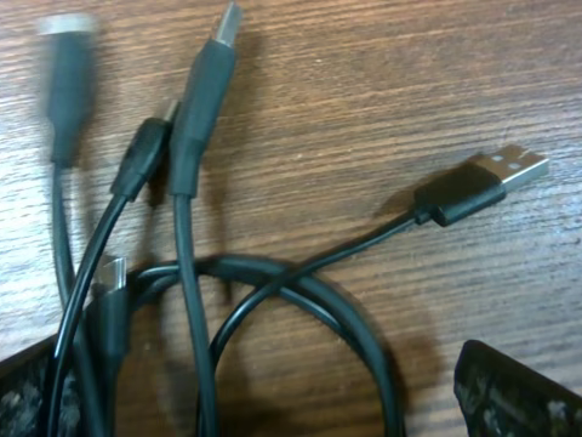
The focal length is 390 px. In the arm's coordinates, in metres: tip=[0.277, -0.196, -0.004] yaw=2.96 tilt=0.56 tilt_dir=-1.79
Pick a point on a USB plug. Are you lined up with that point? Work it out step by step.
USB plug: pixel (475, 183)
Spot straight below the gripper: (268, 349)
Error right in the image ~ 0.054 m
Error up in the image ~ 0.043 m
Image right, in the arm's axes = (cos(yaw), sin(yaw)) = (cos(2.96), sin(2.96)) = (-0.984, 0.181)
Image up, in the arm's axes = (-sin(yaw), cos(yaw)) = (-0.181, -0.984)
Move = error right * image right + error up * image up = 0.054 * (-0.984, 0.181) + 0.043 * (-0.181, -0.984) = (-0.061, -0.033) m
Goal = tip + move = (0.277, -0.196) + (-0.061, -0.033) = (0.216, -0.229) m
Distance to move = sqrt((-0.061)**2 + (-0.033)**2) = 0.069 m
Lined up (within 0.02 m)? 0.069 >= 0.02, so no
